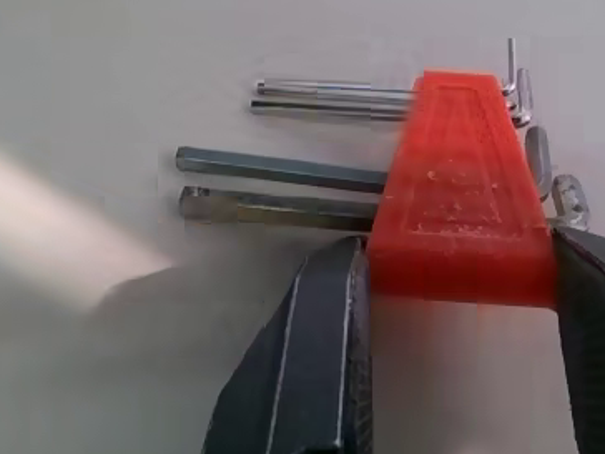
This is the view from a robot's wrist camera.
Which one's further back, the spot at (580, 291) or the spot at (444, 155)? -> the spot at (444, 155)
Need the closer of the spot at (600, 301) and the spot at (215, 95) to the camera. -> the spot at (600, 301)
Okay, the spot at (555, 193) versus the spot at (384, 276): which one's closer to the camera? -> the spot at (384, 276)
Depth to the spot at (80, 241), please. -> about 0.105 m
